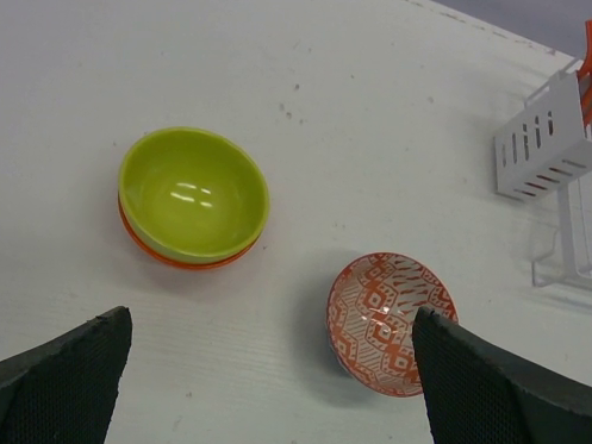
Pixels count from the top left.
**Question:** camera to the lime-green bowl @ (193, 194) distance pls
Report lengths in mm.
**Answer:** 381mm.

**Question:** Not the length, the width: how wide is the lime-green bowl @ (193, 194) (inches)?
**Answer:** 4.3in.

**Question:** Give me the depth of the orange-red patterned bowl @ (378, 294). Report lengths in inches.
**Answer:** 16.4in.

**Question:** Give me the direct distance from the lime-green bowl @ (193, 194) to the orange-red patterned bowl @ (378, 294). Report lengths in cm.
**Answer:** 18.3cm.

